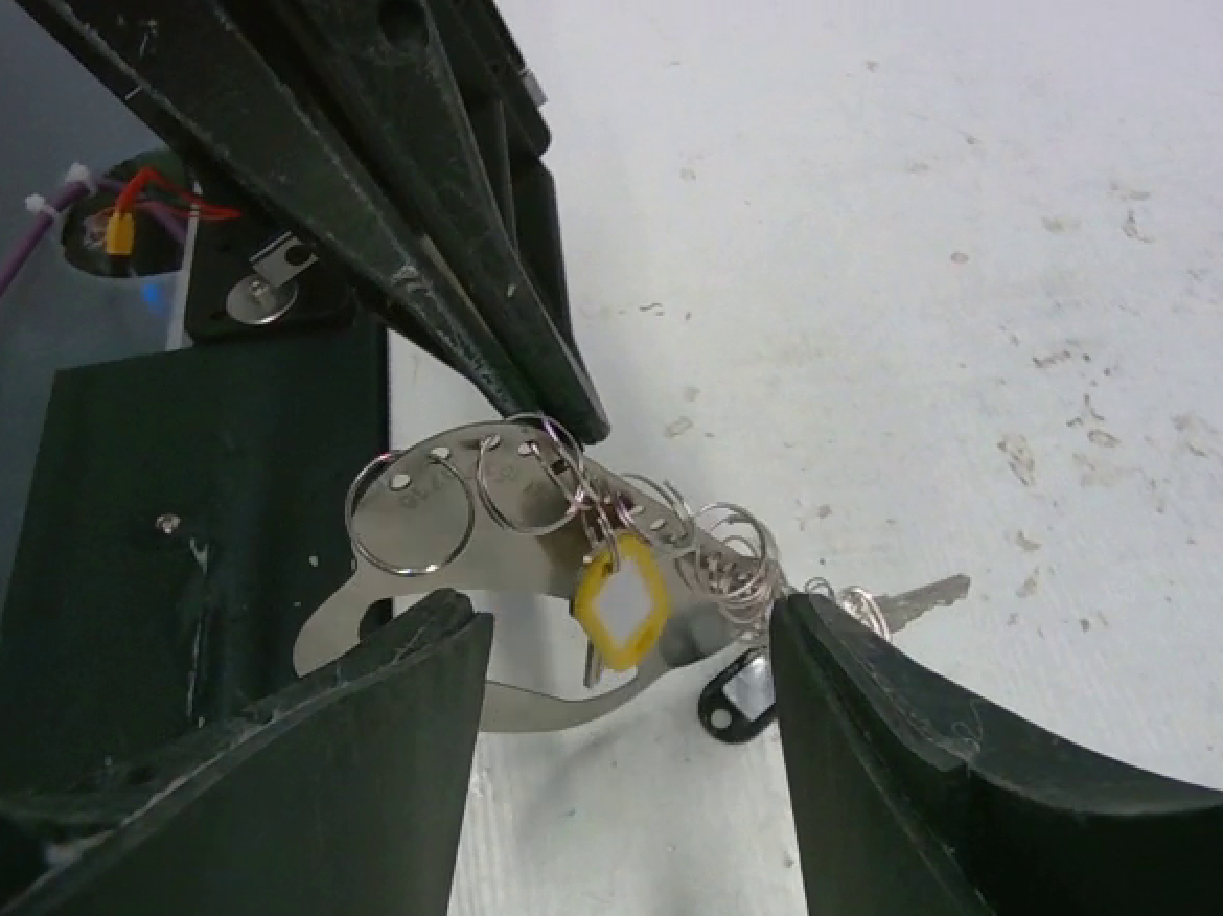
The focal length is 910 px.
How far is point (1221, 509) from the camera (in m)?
0.310
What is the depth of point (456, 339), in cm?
16.6
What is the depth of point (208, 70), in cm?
14.8
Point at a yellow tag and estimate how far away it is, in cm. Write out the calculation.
Position in the image: (621, 597)
Opposite edges: (585, 627), (661, 579)
Size in pixels = √((661 − 585)² + (627 − 579)²) = 90 px
Physical size ≈ 1.9 cm
Depth = focal length × physical size / size in pixels = 910 × 1.9 / 90 = 19.2 cm
